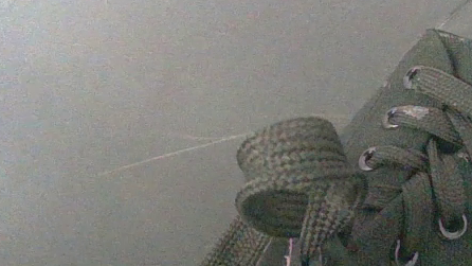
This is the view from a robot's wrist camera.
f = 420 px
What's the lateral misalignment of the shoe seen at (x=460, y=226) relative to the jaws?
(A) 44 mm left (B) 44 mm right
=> B
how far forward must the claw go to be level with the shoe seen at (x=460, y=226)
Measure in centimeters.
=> 2.0 cm
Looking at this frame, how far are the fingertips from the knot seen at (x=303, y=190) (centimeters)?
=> 1.6 cm
